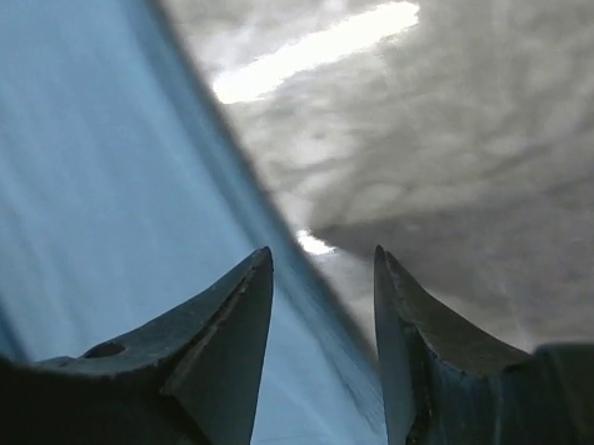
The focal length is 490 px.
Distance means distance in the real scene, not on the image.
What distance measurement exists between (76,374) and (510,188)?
0.112m

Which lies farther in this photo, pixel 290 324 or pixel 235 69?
pixel 290 324

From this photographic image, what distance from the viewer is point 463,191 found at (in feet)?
0.431

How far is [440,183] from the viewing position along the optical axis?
0.134 m

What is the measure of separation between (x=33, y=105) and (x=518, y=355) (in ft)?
0.655

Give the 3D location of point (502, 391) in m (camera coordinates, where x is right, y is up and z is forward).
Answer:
(0.018, -0.015, 0.042)

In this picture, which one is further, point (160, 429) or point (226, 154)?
point (226, 154)

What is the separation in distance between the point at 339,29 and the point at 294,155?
0.040 m

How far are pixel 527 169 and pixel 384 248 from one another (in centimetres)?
4.8

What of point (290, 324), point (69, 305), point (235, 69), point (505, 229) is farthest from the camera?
point (69, 305)

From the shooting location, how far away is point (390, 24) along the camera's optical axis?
125mm

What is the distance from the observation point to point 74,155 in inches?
7.85

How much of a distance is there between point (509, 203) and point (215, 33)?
0.100 m

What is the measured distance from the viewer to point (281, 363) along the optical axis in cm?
18.7

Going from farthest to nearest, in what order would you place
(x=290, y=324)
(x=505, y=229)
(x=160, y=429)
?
(x=290, y=324)
(x=505, y=229)
(x=160, y=429)

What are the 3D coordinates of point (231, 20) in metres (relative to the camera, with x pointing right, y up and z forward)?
(-0.019, 0.061, 0.146)

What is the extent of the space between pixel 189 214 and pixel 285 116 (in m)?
0.056

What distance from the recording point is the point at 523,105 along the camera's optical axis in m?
0.117

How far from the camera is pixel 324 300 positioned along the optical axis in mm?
167

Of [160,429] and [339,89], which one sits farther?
[339,89]

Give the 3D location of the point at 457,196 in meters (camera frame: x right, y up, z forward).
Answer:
(0.044, 0.007, 0.133)

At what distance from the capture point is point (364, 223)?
5.88 inches

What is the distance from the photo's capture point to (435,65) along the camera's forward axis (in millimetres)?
123
